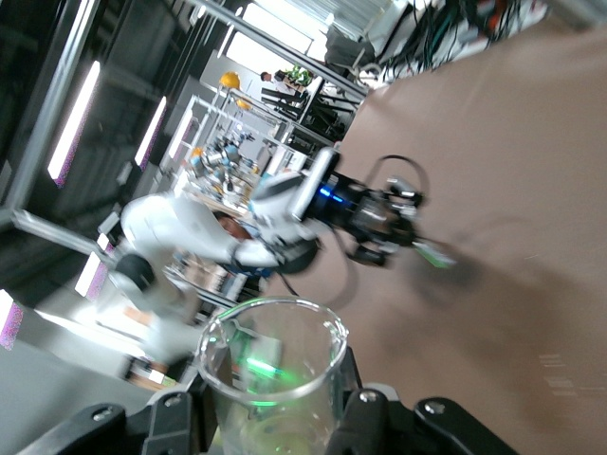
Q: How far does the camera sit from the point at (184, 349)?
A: Roughly 1.019m
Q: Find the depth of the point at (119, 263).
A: Roughly 0.766m
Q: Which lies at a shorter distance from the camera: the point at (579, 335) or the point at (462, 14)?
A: The point at (579, 335)
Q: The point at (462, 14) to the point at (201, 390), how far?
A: Roughly 1.156m
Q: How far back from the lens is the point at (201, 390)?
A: Roughly 0.123m
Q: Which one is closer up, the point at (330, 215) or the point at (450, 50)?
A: The point at (330, 215)
